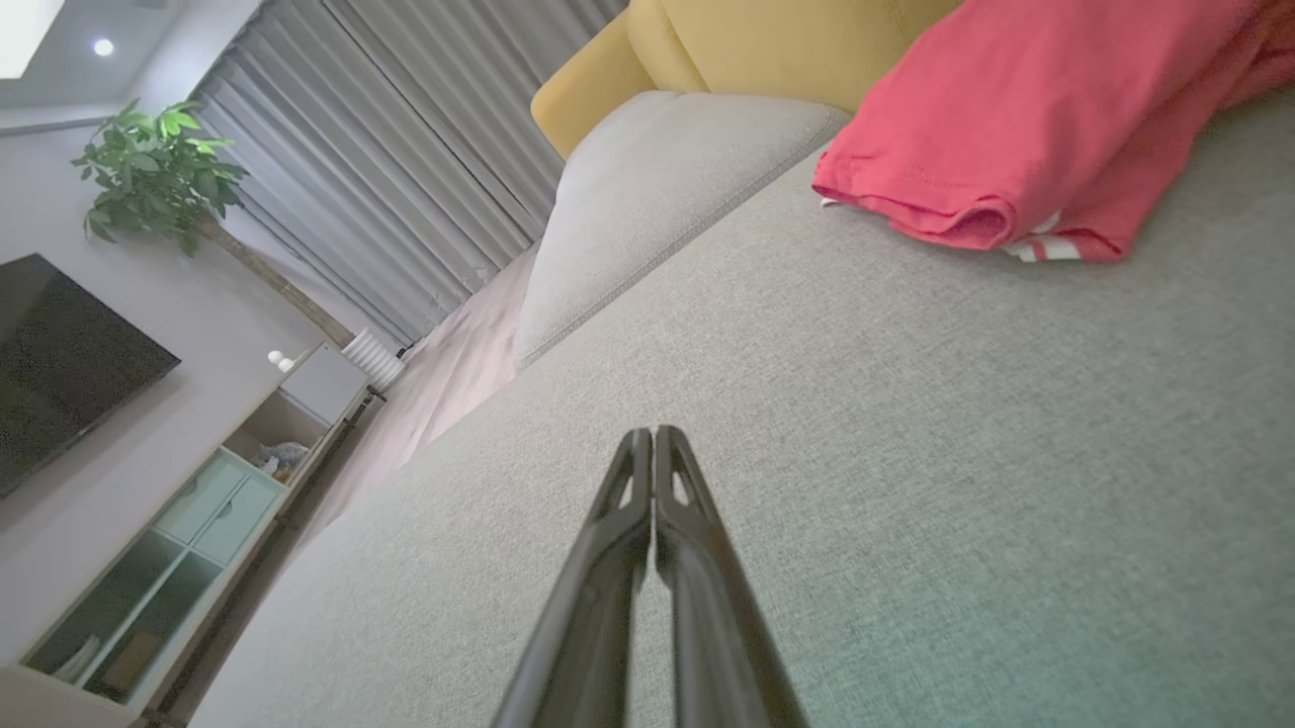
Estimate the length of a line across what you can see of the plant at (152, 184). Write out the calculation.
True size: about 73.6 cm
Opposite edges: (100, 237), (200, 136)
Apparent size = sqrt((200 - 100)^2 + (237 - 136)^2) = 142 px
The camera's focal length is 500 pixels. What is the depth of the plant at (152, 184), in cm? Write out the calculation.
Depth = focal length * true size / apparent size = 500 * 73.6 / 142 = 259.2 cm
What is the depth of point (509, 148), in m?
3.323
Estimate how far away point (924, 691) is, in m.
0.128
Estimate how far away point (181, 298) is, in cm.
260.3
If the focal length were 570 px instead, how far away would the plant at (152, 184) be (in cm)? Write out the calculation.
Depth = focal length * true size / apparent size = 570 * 73.6 / 142 = 295.4 cm
